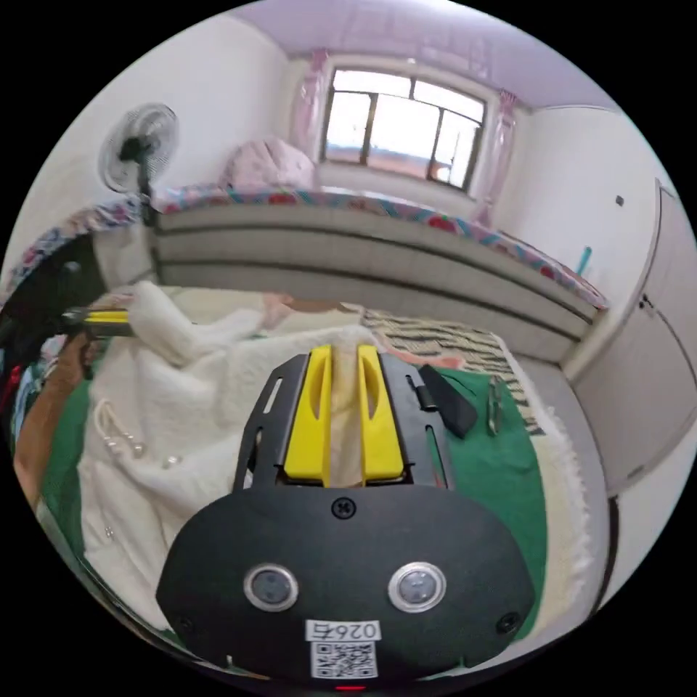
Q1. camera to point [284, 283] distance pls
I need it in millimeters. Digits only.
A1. 1346

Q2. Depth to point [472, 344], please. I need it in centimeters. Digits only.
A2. 70.8

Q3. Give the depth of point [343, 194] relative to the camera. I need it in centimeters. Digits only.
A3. 92.6

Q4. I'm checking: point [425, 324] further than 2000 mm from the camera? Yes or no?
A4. No.

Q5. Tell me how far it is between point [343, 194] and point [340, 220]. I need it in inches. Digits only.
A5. 5.9

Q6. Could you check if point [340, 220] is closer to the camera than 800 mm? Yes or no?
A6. No.

